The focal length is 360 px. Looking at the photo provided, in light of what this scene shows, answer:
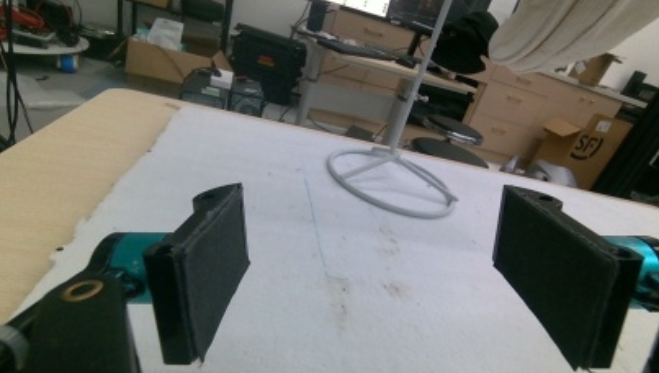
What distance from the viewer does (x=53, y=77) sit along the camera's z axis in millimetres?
2112

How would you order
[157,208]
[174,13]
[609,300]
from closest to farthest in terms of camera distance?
[609,300]
[157,208]
[174,13]

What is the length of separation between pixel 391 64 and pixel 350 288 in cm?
168.5

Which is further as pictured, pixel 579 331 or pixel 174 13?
pixel 174 13

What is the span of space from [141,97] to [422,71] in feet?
1.132

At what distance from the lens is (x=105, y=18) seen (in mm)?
2639

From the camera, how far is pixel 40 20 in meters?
2.185

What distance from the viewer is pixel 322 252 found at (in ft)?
0.763

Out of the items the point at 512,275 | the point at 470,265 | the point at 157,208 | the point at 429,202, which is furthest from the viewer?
the point at 429,202

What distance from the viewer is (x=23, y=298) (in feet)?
0.547

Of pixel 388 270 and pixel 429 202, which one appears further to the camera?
pixel 429 202

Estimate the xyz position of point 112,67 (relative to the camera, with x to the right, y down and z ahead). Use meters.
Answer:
(-1.583, -0.864, 2.592)

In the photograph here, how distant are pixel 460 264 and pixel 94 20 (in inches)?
128.48

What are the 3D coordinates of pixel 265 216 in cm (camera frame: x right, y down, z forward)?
(-4.5, 2.2, 25.4)

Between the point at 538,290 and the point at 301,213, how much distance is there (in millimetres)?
200

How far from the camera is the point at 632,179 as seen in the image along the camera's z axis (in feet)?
4.823

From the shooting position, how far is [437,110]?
2.896 meters

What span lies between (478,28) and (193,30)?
6.864ft

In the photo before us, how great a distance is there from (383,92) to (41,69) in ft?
7.184

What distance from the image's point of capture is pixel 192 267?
6.9 cm

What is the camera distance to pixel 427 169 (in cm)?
44.2

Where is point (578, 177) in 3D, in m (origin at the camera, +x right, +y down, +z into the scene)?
(2.066, -0.074, 2.884)

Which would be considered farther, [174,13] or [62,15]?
[174,13]
